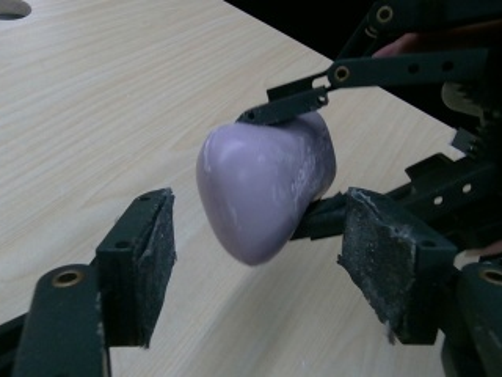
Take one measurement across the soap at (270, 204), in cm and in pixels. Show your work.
Physical size ≈ 4.7 cm
Edge pixels: (260, 125), (277, 253)
Size in the image = √((277 − 260)² + (253 − 125)²) = 129 px
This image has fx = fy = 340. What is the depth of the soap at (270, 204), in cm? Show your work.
Depth = focal length × physical size ÷ size in the image = 340 × 4.7 ÷ 129 = 12.4 cm
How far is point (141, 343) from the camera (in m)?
0.074
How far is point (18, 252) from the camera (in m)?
0.207
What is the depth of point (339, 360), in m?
0.210
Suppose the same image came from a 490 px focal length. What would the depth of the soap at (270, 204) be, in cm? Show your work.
Depth = focal length × physical size ÷ size in the image = 490 × 4.7 ÷ 129 = 17.9 cm
